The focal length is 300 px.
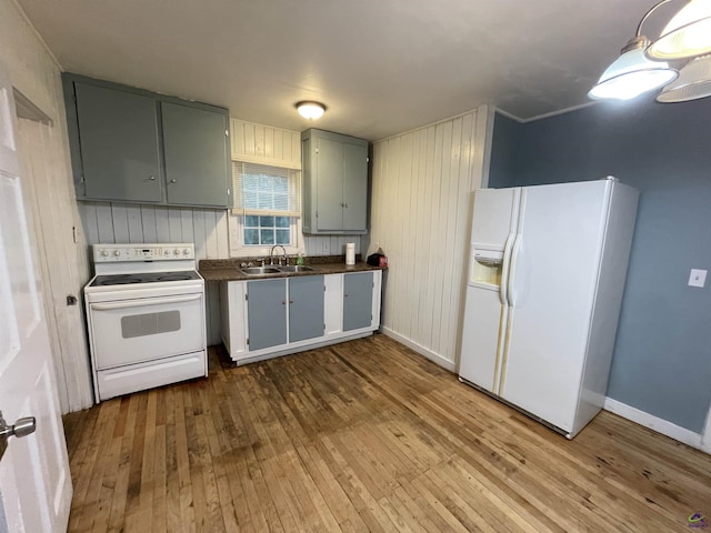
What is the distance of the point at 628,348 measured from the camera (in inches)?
90.1

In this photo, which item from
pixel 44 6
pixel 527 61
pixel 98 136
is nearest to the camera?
pixel 44 6

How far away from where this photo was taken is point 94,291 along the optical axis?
2135 millimetres

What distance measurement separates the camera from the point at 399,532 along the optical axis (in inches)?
55.5

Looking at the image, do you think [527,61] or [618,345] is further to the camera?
[618,345]

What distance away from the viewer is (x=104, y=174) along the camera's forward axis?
2.33m

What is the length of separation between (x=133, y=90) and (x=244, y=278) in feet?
5.69

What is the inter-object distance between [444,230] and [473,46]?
1.55 m

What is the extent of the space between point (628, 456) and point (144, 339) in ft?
11.5

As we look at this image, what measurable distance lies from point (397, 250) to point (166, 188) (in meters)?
2.41

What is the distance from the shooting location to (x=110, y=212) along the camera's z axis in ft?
8.63

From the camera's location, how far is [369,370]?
2.91m

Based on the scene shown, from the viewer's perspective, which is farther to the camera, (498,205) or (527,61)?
(498,205)

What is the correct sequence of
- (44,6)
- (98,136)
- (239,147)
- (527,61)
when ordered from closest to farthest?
(44,6), (527,61), (98,136), (239,147)

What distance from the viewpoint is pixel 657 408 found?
7.12 ft

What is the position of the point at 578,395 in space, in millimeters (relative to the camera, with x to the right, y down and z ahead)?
(1506, 875, 2006)

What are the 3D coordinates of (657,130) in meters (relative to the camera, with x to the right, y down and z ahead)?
(2.13, -0.96, 2.09)

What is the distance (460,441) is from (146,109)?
11.4ft

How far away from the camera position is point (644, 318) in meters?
2.21

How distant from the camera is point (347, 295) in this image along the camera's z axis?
3457 mm

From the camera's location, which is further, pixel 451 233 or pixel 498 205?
pixel 451 233

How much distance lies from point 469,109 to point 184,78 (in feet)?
7.57

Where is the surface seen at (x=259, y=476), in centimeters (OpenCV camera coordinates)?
(-55, 119, 168)
